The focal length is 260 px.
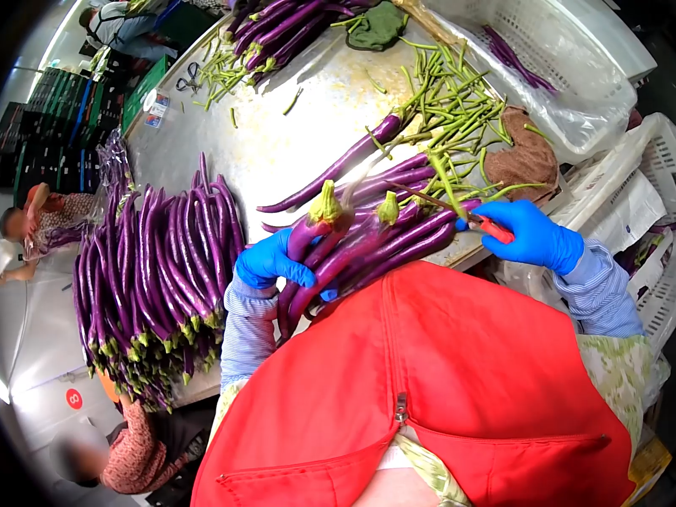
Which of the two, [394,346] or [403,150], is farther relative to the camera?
[403,150]

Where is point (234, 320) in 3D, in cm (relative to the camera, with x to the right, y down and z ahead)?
(-14.9, 9.4, 34.2)

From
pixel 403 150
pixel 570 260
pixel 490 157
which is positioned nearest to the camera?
pixel 570 260

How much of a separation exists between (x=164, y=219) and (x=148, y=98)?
0.520m

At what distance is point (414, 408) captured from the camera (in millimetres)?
151

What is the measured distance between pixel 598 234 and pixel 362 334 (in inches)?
19.80

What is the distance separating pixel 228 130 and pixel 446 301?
63.0 cm

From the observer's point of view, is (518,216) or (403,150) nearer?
(518,216)

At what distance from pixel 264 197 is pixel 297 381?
42.5cm

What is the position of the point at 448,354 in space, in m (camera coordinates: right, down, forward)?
(0.089, 0.083, 0.186)

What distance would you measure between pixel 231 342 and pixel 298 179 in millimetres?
347

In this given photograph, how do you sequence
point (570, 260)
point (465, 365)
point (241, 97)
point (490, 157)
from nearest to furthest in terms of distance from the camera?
point (465, 365) → point (570, 260) → point (490, 157) → point (241, 97)

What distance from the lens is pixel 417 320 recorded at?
22.8 centimetres

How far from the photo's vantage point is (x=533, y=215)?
22.5 cm

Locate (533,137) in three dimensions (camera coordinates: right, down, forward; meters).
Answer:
(0.350, -0.214, 0.335)

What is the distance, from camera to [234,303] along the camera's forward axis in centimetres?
33.8

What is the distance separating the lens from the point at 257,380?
0.261 m

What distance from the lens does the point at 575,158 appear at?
1.204ft

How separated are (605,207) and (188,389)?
52.19 inches

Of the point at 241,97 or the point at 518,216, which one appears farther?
the point at 241,97

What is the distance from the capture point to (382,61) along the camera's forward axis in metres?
0.445

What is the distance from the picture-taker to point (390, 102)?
44.9 centimetres

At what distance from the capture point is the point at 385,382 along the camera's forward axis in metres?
0.180
